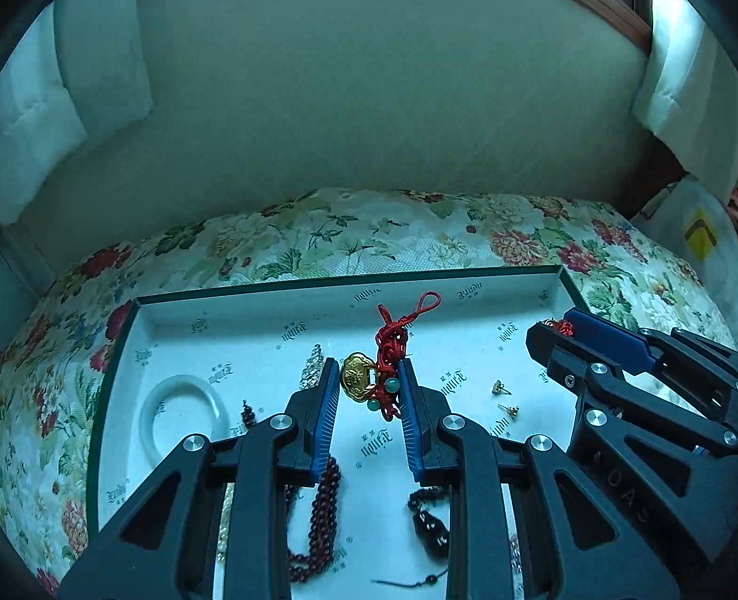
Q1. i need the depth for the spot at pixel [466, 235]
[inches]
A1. 11.1in.

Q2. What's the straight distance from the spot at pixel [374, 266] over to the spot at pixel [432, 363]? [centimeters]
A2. 9.6cm.

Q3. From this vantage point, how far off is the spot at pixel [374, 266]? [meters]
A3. 0.236m.

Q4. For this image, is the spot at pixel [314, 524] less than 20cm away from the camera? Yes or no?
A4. Yes.

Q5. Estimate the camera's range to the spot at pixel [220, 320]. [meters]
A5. 0.188m.

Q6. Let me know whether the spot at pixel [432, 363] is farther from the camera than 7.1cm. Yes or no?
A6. Yes.

